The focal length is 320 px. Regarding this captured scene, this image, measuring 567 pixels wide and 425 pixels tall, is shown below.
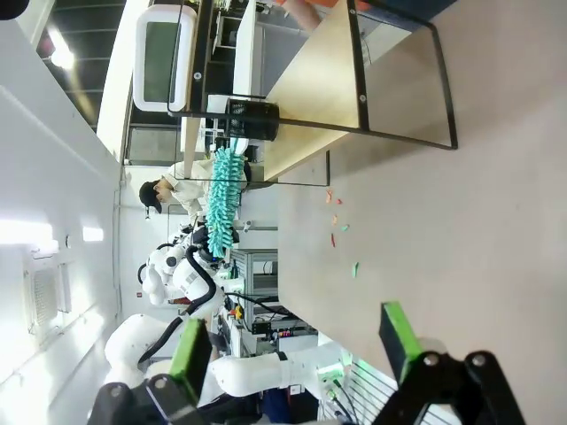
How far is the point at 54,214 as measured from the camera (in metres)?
2.723

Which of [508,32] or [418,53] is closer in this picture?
[508,32]

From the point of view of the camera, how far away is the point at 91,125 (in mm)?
5241

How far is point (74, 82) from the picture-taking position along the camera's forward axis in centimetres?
502.2

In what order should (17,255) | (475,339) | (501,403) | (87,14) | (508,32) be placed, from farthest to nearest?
(87,14) > (17,255) > (475,339) > (508,32) > (501,403)

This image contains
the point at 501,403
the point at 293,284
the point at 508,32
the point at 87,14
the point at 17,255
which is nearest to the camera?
the point at 501,403

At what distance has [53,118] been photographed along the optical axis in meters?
2.462

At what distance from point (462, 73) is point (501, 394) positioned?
0.418m

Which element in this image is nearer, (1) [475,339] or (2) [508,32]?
(2) [508,32]

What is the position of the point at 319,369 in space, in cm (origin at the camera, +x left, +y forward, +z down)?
(-10.7, 89.8, 46.1)

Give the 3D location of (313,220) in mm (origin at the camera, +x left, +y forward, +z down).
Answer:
(-77, 849, 4)

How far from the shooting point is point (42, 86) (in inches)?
81.80

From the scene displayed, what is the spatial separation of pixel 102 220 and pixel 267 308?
11.560 feet

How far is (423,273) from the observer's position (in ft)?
1.482

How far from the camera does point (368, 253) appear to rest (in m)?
0.598

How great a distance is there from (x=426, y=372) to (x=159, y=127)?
6716mm

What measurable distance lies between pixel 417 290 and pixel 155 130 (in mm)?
6457

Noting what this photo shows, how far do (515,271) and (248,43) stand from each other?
2.015m

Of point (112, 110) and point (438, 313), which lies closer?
point (438, 313)

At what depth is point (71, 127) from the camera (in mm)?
2982

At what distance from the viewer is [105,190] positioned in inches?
186.93

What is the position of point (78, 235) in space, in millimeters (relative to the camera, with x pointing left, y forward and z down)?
(2609, 3472, 210)

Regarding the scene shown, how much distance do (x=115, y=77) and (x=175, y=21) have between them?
6.602m
